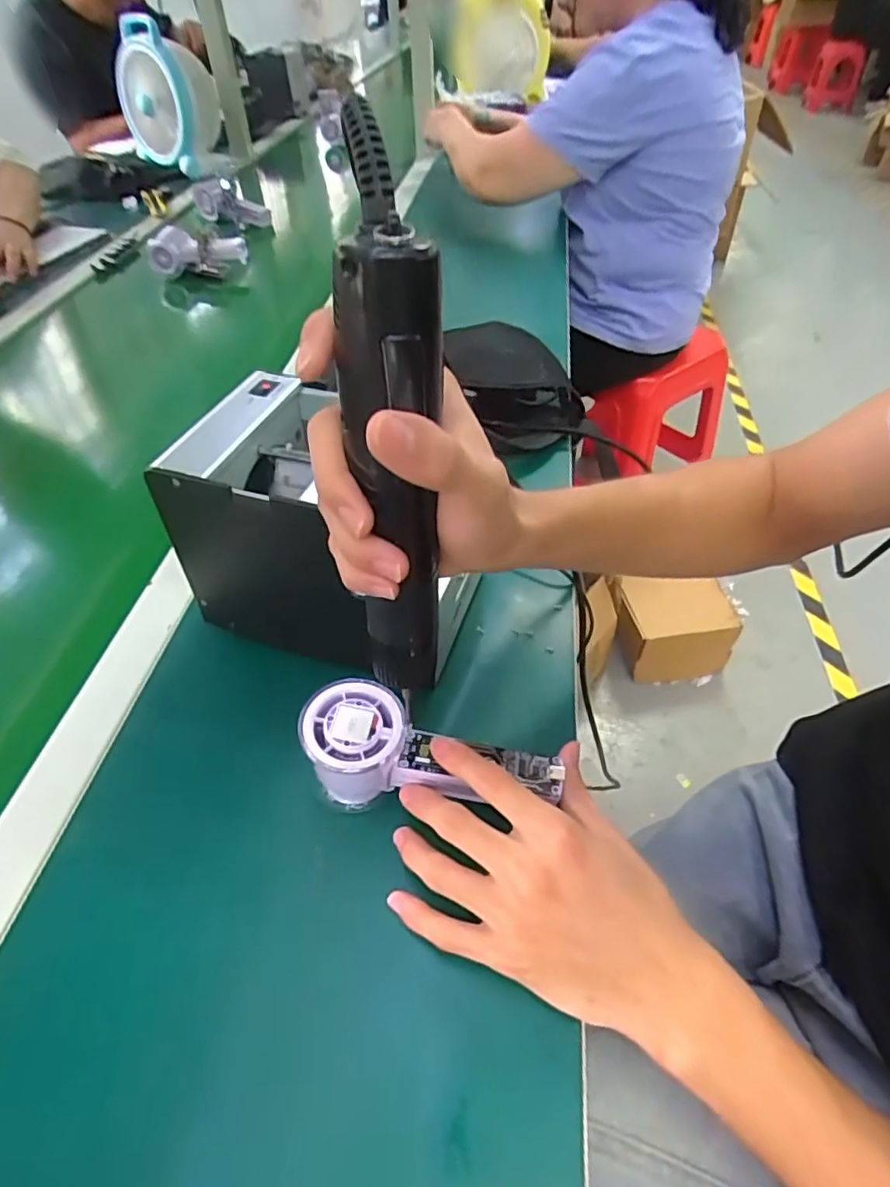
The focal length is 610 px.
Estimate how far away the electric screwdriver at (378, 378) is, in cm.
25.0
